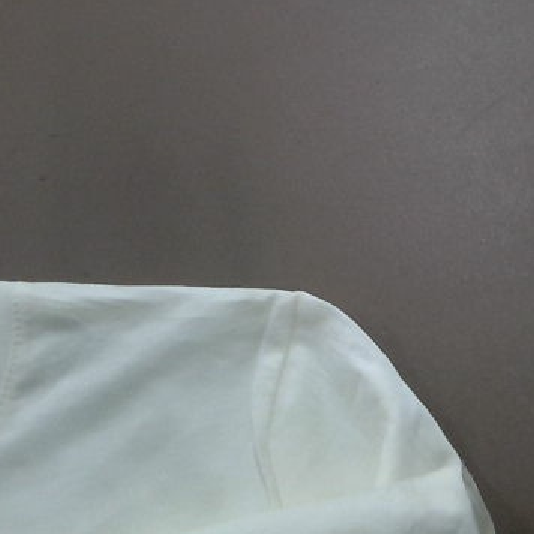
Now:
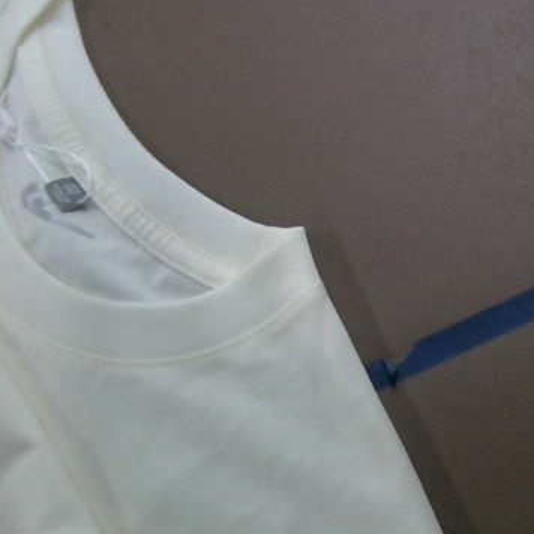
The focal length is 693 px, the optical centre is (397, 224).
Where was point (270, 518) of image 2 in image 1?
out of view
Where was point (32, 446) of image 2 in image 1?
out of view
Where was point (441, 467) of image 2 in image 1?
out of view
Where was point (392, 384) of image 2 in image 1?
out of view
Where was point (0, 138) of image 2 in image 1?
out of view
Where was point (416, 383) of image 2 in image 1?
out of view
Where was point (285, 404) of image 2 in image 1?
out of view
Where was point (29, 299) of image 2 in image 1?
out of view
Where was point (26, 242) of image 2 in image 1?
out of view
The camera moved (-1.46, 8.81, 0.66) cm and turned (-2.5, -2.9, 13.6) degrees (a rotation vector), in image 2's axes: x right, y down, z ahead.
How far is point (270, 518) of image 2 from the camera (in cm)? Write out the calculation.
Same point in image 1: out of view, so can't triangulate
Depth: about 22.0 cm
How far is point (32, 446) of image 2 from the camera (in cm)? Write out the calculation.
Same point in image 1: out of view, so can't triangulate
Depth: about 24.3 cm
